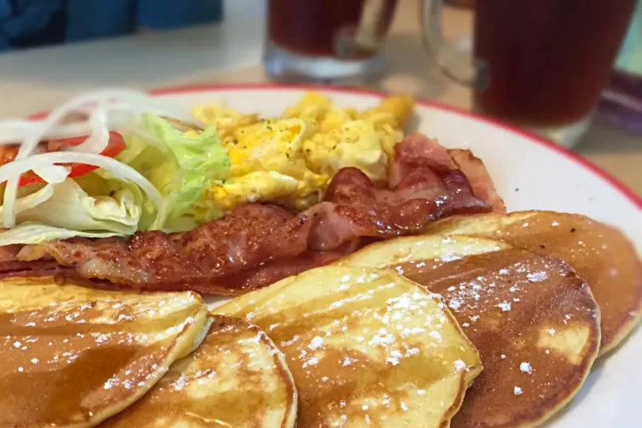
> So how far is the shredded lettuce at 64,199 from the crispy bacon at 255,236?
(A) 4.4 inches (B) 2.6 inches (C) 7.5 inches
B
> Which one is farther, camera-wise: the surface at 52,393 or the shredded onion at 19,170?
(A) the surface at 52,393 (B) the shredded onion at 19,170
B
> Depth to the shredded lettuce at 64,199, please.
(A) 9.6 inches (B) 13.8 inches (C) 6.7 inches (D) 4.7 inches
B
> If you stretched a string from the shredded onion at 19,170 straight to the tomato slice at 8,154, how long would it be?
0.9 inches
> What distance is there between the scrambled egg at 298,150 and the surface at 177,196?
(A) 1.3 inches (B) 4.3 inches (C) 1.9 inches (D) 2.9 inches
C
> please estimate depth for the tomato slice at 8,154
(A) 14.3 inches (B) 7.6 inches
A
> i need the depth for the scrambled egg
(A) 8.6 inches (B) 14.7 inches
B
